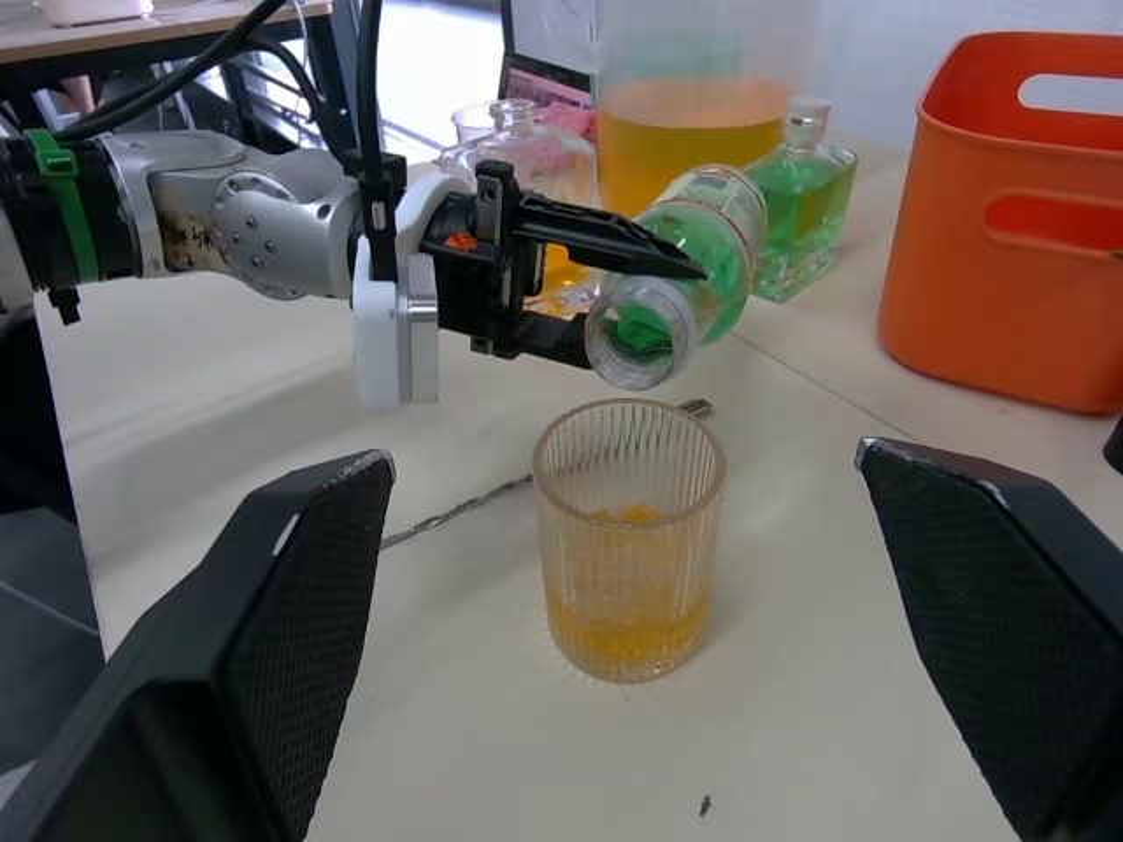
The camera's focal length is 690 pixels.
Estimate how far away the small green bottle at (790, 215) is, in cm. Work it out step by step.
Physical span ≈ 13.6 cm
Opposite edges: (771, 298), (817, 98)
Span in pixels = √((817 - 771)² + (298 - 98)²) = 205 px
Distance = focal length · physical span / span in pixels = 690 · 13.6 / 205 = 45.8 cm
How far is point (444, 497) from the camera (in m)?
0.356
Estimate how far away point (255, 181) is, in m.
0.276
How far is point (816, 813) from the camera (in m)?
0.233
